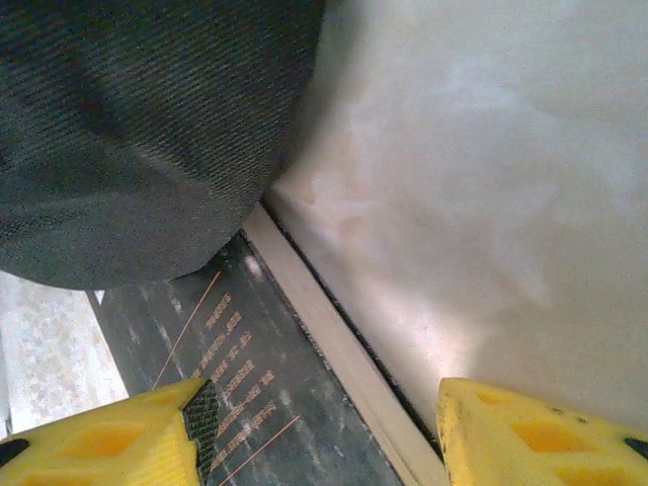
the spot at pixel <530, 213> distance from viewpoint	83 mm
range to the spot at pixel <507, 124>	83 mm
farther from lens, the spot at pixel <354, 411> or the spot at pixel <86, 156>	the spot at pixel <354, 411>
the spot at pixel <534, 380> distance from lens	86 mm
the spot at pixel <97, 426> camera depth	70 mm
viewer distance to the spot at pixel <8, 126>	72 mm
